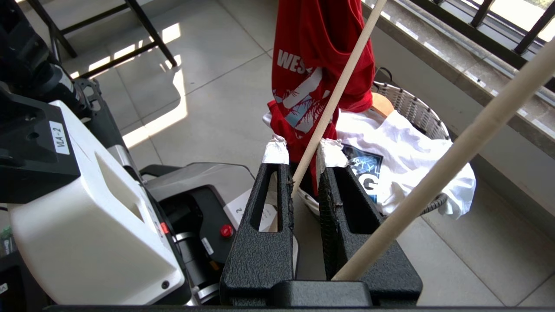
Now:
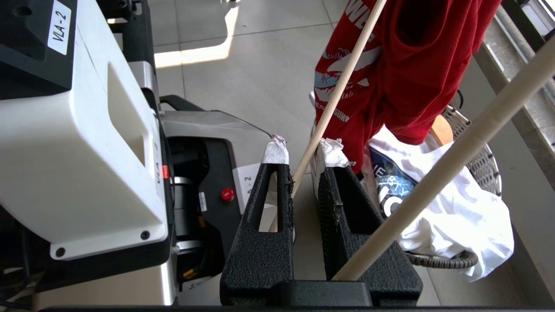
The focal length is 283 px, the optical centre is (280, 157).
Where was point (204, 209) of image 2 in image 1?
[211, 252]
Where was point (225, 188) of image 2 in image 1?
[222, 226]
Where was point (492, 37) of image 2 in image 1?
[396, 15]
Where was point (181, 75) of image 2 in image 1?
[152, 146]
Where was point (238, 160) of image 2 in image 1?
[225, 198]
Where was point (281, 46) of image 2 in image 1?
[230, 87]
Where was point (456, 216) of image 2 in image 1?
[420, 169]
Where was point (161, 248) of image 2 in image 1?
[179, 291]
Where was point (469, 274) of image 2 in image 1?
[449, 212]
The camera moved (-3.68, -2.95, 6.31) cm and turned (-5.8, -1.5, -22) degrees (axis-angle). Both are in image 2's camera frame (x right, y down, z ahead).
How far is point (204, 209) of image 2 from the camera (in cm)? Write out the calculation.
Same point in image 1: (211, 252)
Lens distortion: small
Without the rotation = (211, 252) rotated by (5.8, 1.5, 22) degrees = (196, 191)
Shift in y = 191 - 209 = -18 px
Pixels from centre = 191 - 157 = 34 px
Depth = (focal length × move down - pixels from centre × move ahead) / shift = (283 × (-2.95) - 34 × 6.31) / (-18) = (-834.85 - 214.54) / (-18) = -1049.39 / (-18) = 58.3 cm
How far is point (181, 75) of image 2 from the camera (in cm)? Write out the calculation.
Same point in image 1: (152, 146)
Lens distortion: small
Without the rotation = (152, 146) rotated by (5.8, 1.5, 22) degrees = (177, 72)
Shift in x = 177 - 181 = -4 px, too small to triangulate
Estimated depth ≈ 102.6 cm
